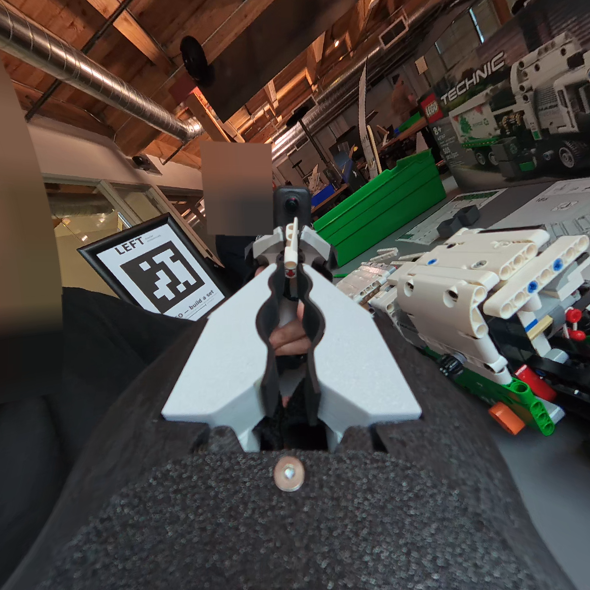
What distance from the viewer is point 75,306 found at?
1.146 feet

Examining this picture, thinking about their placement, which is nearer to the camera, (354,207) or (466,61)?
(466,61)

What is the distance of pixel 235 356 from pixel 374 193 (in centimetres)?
53.9

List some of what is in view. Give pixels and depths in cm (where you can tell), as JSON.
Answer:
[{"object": "green bin", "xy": [379, 219], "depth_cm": 56.0}, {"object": "red pin", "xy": [291, 274]}]

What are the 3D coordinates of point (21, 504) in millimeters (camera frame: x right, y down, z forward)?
(-220, 168, 208)

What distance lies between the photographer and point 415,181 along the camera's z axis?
52.5 cm

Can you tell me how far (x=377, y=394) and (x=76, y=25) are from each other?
4101 mm

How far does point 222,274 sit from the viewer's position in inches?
45.52

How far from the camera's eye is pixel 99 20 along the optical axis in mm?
2530

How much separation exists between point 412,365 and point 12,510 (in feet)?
1.056

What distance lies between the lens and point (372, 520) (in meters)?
0.044

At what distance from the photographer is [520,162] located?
361mm

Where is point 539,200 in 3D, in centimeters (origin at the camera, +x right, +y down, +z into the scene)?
(29.2, -11.4, 31.3)

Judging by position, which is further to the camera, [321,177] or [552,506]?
[321,177]

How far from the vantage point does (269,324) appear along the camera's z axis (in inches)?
4.00

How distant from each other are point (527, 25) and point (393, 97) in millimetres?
4967

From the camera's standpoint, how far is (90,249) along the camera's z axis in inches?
22.90

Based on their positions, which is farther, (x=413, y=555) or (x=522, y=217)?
(x=522, y=217)
